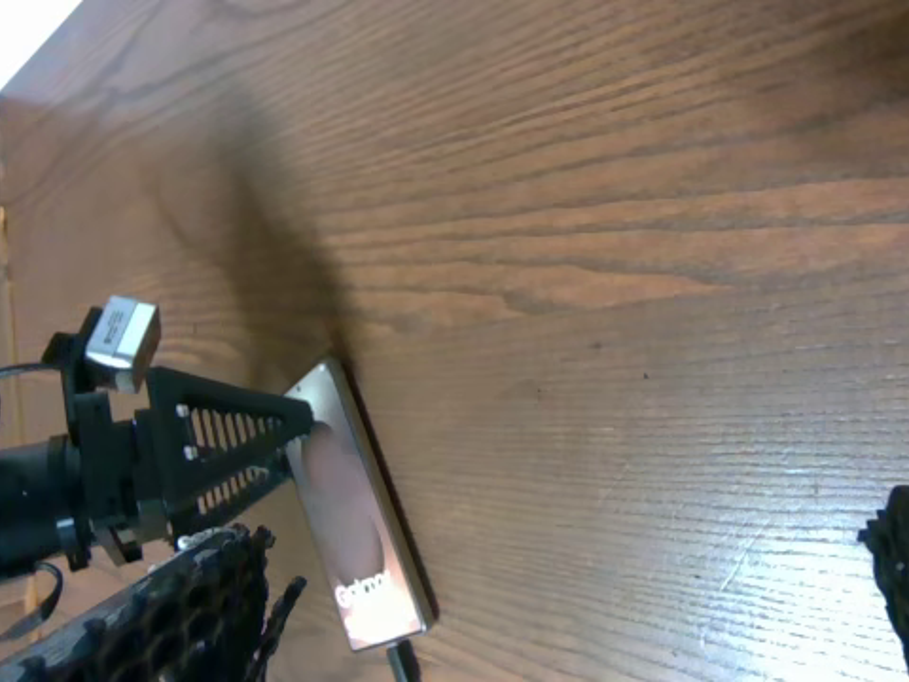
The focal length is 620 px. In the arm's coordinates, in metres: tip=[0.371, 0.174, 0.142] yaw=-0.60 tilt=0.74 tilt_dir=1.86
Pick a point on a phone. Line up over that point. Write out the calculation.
Phone: at (366, 552)
Where the gripper would land: (792, 443)
Error right in the image ≈ -0.226 m
Error up in the image ≈ -0.083 m
Image right, in the arm's axes = (cos(yaw), sin(yaw)) = (cos(-0.60), sin(-0.60)) = (0.825, -0.565)
Image up, in the arm's axes = (-sin(yaw), cos(yaw)) = (0.565, 0.825)
Move = error right × image right + error up × image up = -0.226 × (0.825, -0.565) + (-0.083) × (0.565, 0.825) = (-0.233, 0.059) m
Target = tip + move = (0.371, 0.174) + (-0.233, 0.059) = (0.138, 0.233) m
Length of the move = √((-0.233)² + 0.059²) = 0.240 m
Lined up before moving (within 0.02 m)? 0.240 ≥ 0.02, so no
